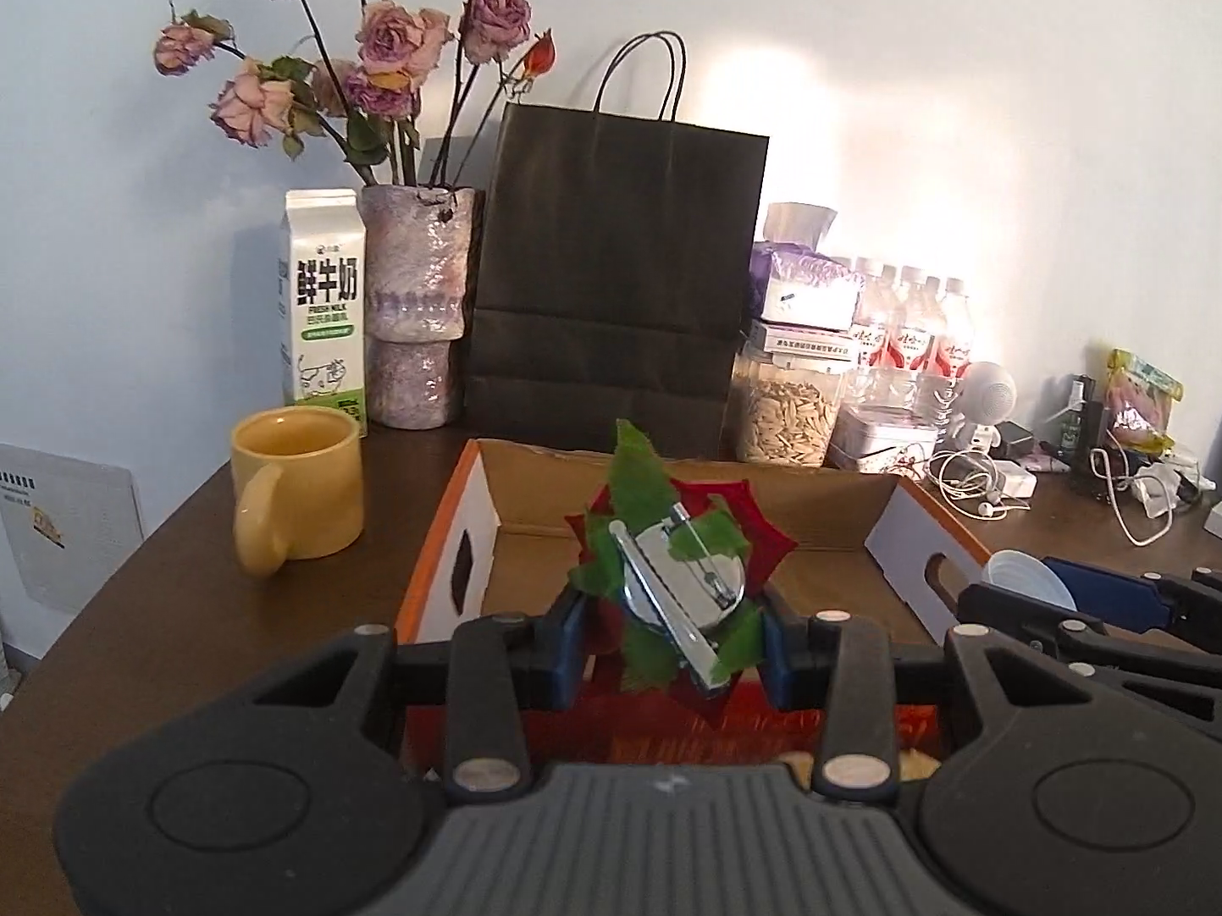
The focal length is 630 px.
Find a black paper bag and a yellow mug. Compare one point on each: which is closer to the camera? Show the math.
Black paper bag: at (618, 227), depth ≈ 56.4 cm
Yellow mug: at (294, 460), depth ≈ 33.8 cm
Depths: 33.8 < 56.4
Answer: yellow mug
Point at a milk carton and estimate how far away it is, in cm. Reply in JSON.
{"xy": [322, 261], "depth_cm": 47.5}
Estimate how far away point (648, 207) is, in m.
0.561
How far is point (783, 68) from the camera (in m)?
0.619
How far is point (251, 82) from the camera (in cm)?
35.8
